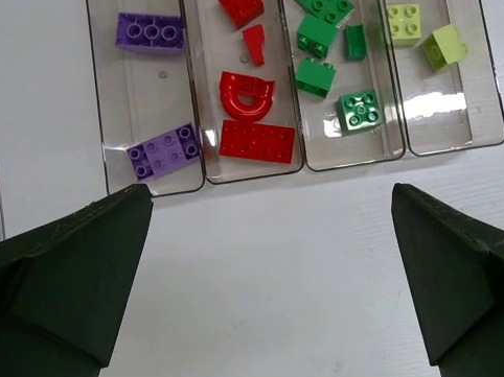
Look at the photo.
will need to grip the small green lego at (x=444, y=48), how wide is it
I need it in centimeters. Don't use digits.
three centimetres
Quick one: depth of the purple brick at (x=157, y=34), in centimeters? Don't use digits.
thirty-six centimetres
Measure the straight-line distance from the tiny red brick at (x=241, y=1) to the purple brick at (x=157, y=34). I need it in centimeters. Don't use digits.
eight centimetres
